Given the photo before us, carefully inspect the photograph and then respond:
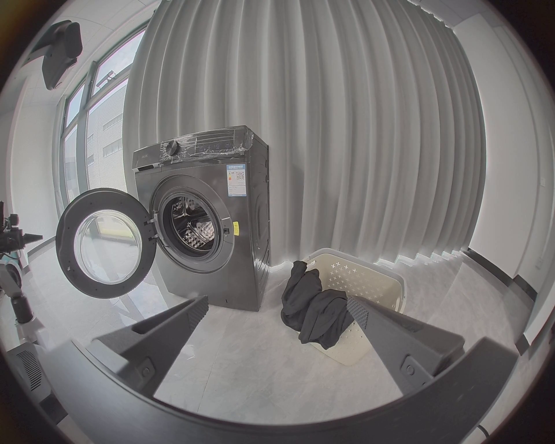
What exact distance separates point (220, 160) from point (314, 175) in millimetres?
619

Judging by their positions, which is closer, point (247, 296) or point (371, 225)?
point (247, 296)

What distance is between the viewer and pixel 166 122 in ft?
2.559

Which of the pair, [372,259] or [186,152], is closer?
[186,152]

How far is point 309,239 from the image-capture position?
1049mm

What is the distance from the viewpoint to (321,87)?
712mm

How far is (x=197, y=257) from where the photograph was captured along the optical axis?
2.086 ft

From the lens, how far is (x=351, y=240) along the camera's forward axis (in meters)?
1.014

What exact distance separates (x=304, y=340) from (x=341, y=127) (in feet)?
3.458

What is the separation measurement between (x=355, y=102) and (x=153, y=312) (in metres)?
1.735

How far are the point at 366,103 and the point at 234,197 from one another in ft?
3.198

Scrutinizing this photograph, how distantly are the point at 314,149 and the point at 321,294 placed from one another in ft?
2.600

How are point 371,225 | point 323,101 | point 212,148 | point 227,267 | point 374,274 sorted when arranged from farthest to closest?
point 371,225
point 323,101
point 227,267
point 374,274
point 212,148

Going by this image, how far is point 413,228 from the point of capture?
96.6 centimetres

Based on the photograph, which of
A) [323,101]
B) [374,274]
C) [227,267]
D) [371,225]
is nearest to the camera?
[374,274]

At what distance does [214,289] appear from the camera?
2.212 ft

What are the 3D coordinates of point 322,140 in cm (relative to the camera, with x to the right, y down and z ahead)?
(28.3, -51.4, 86.0)

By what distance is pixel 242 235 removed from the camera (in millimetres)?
557

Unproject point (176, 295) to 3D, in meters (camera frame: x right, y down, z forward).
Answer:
(-0.619, 0.456, 0.756)

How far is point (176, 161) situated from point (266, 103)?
0.613 meters

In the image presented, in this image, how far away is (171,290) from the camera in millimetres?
748

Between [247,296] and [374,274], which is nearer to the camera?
[374,274]

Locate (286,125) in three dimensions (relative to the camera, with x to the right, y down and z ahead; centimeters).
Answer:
(5.1, -59.2, 82.4)
